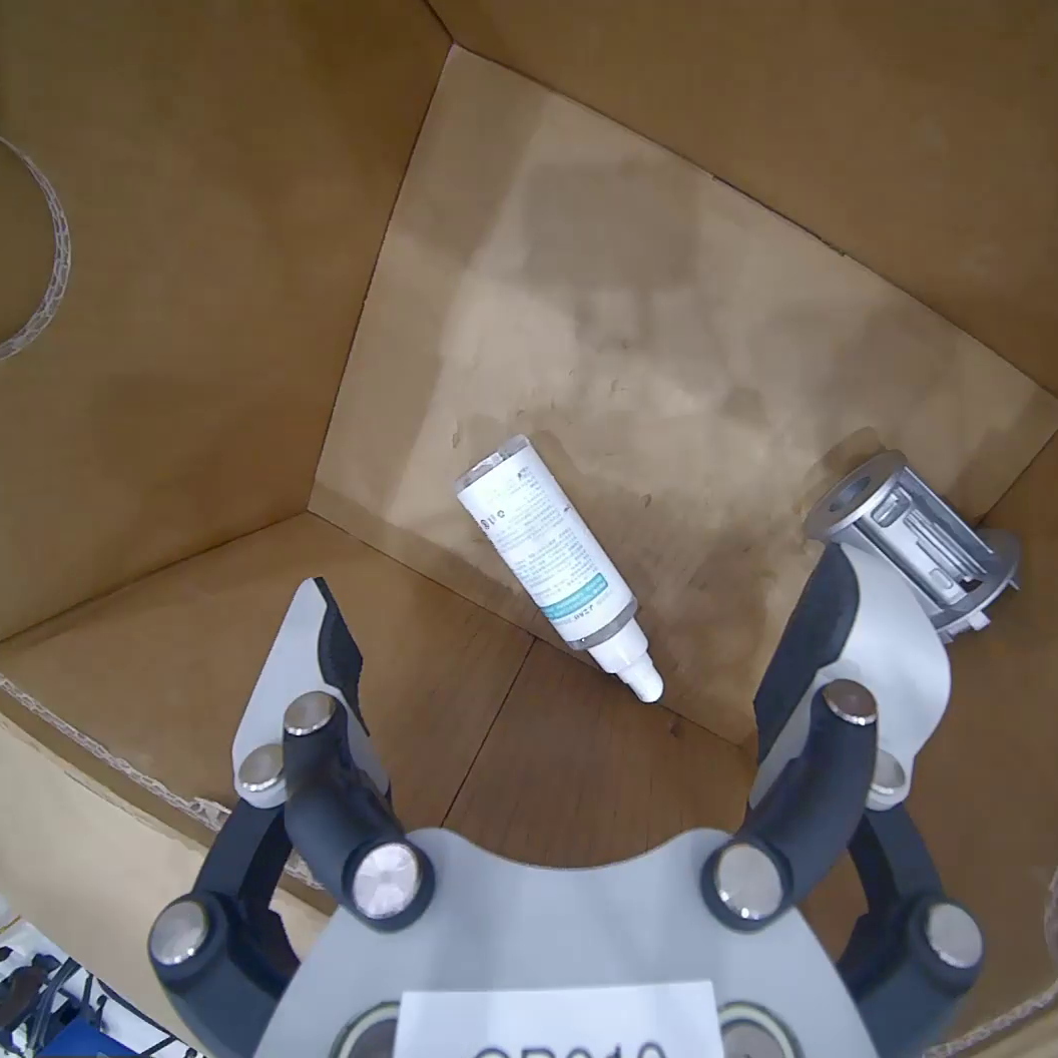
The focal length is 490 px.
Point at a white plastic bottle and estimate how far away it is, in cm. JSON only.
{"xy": [552, 566], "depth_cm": 20.8}
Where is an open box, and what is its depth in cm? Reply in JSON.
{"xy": [214, 249], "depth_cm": 14.0}
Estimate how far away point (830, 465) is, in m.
0.21
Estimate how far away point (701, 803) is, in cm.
22.4
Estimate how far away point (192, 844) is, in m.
0.12
